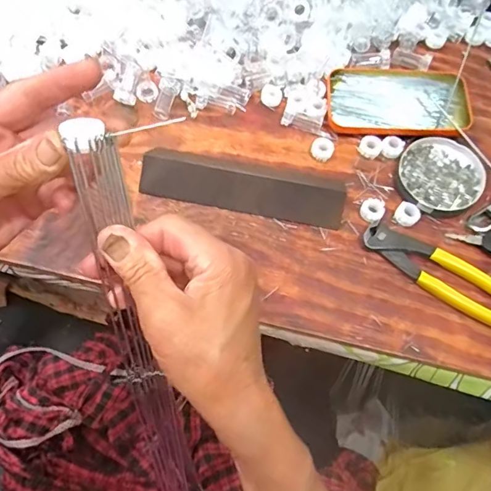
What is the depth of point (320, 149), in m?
0.46
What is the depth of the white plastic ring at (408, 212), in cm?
43.8
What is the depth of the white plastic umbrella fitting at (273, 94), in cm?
49.2
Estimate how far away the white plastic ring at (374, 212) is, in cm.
44.1
